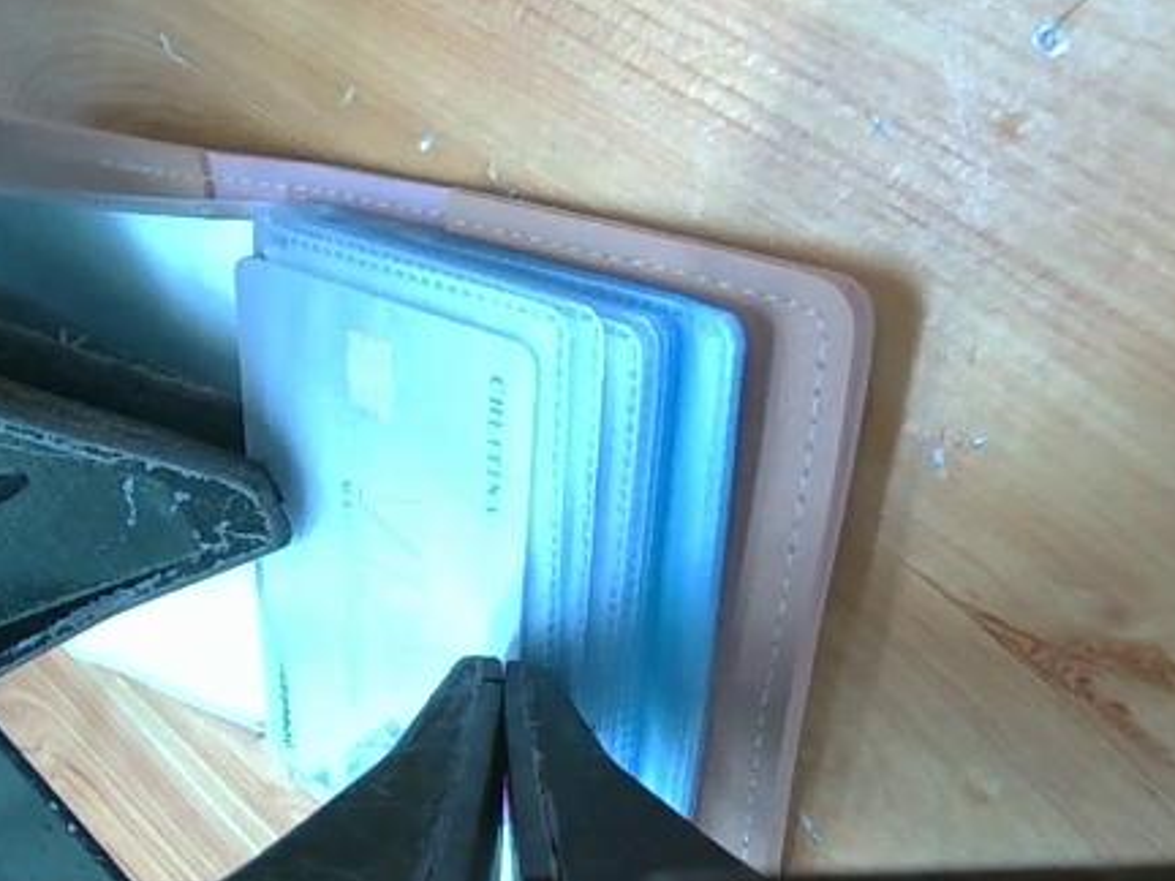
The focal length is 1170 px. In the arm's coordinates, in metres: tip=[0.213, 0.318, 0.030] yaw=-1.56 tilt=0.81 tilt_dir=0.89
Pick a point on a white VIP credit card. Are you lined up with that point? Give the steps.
White VIP credit card: pixel (390, 392)
Going straight down, the gripper lands at: (564, 635)
Offset right in the picture ≈ -0.016 m
Offset up in the picture ≈ 0.035 m
Picture right, in the arm's axes = (cos(yaw), sin(yaw)) = (cos(-1.56), sin(-1.56)) = (0.011, -1.000)
Picture up, in the arm's axes = (-sin(yaw), cos(yaw)) = (1.000, 0.011)
Move = offset right × picture right + offset up × picture up = -0.016 × (0.011, -1.000) + 0.035 × (1.000, 0.011) = (0.035, 0.016) m
Target = tip + move = (0.213, 0.318) + (0.035, 0.016) = (0.248, 0.334) m
Distance to move = √(0.035² + 0.016²) = 0.038 m
Lined up (within 0.02 m)? 0.038 ≥ 0.02, so no
